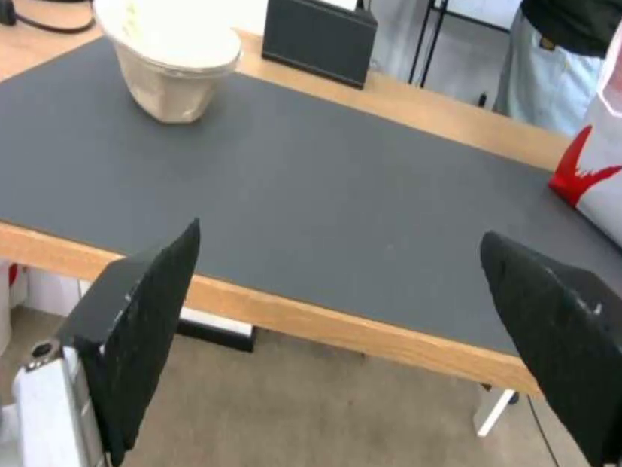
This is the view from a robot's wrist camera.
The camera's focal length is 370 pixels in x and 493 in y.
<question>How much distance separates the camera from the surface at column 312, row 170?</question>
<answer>41.3 cm.</answer>
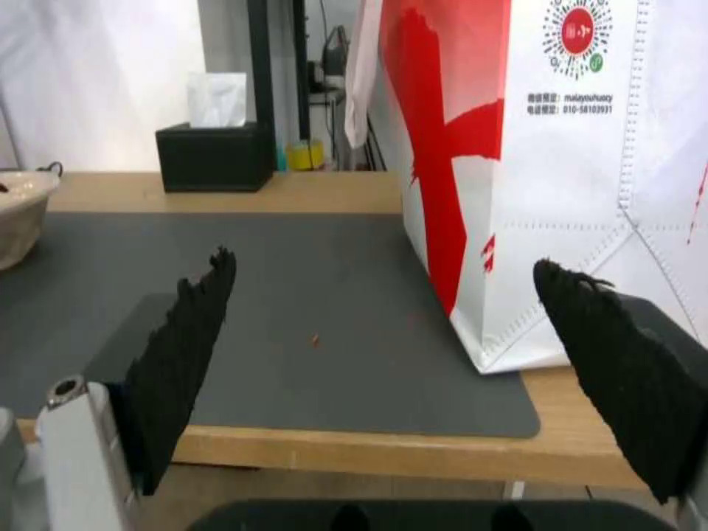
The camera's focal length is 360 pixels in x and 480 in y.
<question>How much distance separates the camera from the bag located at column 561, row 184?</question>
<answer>25.7 cm.</answer>
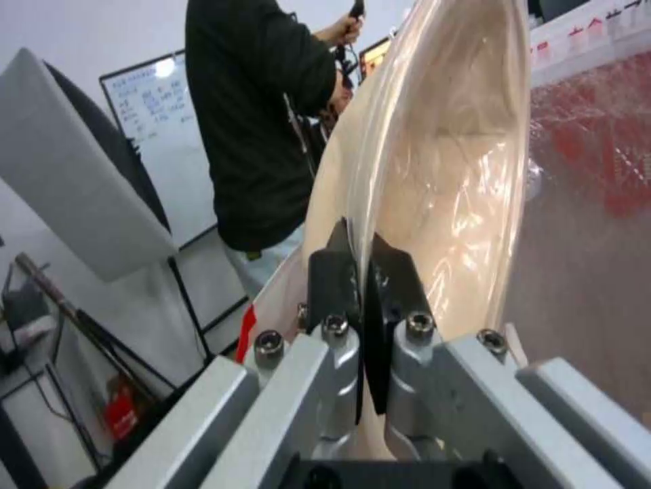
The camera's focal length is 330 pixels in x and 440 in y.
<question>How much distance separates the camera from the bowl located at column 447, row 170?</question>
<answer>19.7 cm.</answer>
